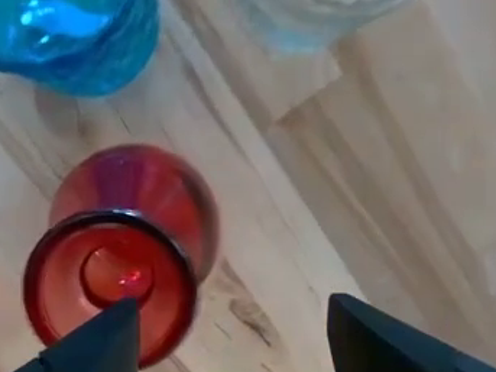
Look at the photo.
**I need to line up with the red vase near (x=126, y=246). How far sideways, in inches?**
1 in to the left

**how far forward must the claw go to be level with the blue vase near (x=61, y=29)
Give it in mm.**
~33 mm

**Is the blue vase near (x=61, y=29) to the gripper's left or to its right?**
left

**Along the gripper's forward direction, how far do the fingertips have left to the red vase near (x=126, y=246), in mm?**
~13 mm

